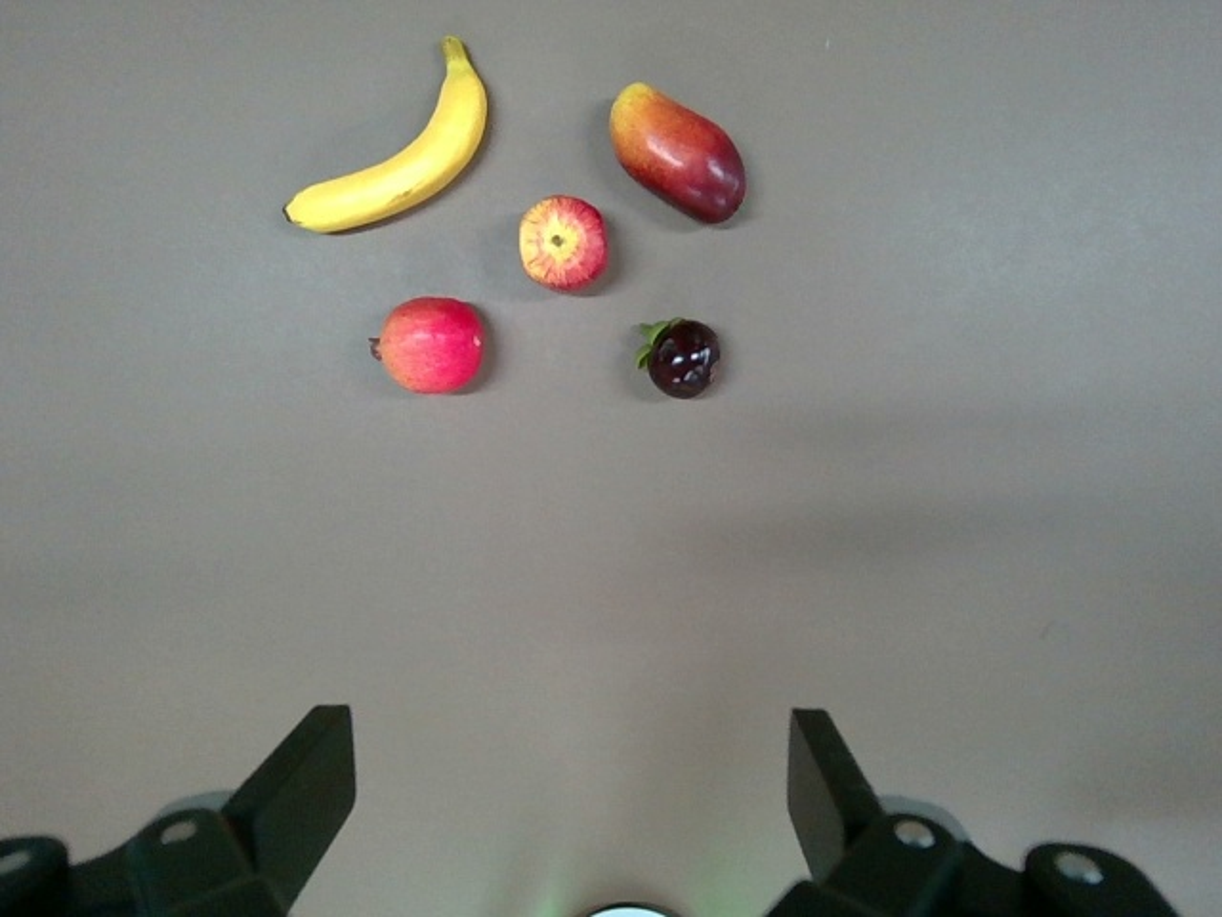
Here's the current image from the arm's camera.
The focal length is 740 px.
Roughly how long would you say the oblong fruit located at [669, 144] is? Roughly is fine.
Probably 11 centimeters.
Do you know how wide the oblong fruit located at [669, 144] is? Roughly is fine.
Probably around 6 centimeters.
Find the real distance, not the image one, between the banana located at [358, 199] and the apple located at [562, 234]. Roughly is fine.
Roughly 16 centimeters in a straight line.
